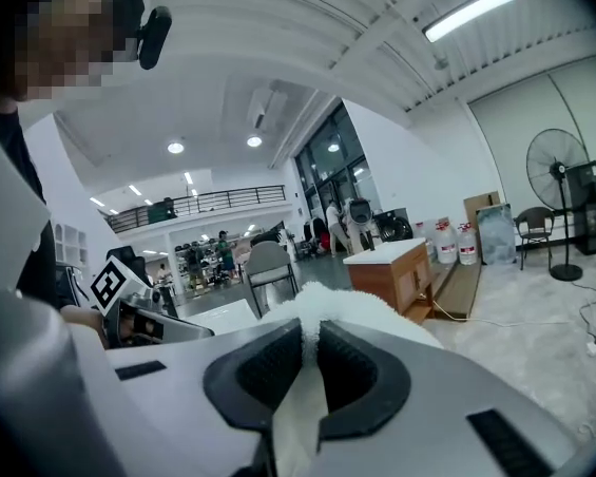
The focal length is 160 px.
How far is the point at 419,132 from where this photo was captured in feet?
7.30

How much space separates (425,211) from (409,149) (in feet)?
4.28

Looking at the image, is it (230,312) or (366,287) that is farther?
(366,287)

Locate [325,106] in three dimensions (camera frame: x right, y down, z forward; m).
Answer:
(0.788, -4.171, 4.107)

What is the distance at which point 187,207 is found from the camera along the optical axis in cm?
581.3

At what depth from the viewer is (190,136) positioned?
474.7 cm

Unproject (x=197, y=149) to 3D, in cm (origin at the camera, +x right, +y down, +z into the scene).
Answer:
(-406.2, -355.6, 539.8)

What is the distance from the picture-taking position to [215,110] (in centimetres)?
413.7

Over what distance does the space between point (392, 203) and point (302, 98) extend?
4.57 meters

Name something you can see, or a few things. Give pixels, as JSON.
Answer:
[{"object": "towel", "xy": [342, 306]}]

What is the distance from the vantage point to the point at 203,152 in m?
5.57

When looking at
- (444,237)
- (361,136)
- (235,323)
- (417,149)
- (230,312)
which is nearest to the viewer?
(235,323)

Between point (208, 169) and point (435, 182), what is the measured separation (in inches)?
302.92

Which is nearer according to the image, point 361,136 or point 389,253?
point 389,253

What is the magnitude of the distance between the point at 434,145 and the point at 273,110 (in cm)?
490.6

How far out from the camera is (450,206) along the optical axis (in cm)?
208.0

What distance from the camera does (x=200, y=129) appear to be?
464.1 centimetres

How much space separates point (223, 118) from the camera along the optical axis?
179.10 inches
